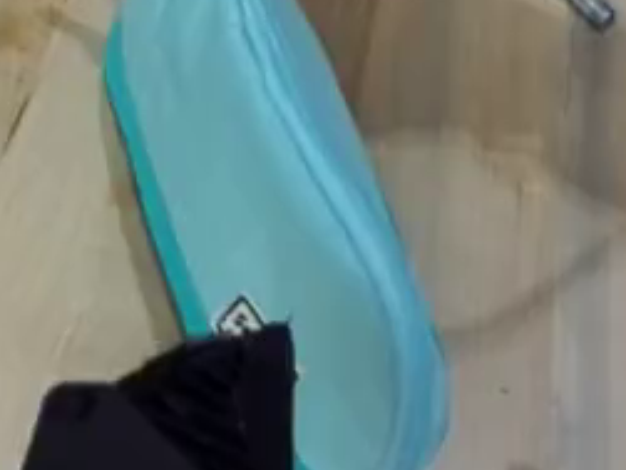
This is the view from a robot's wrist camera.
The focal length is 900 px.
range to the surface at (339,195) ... 26 cm
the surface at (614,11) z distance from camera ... 44 cm
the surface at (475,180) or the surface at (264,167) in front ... The surface at (264,167)
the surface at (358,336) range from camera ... 26 cm
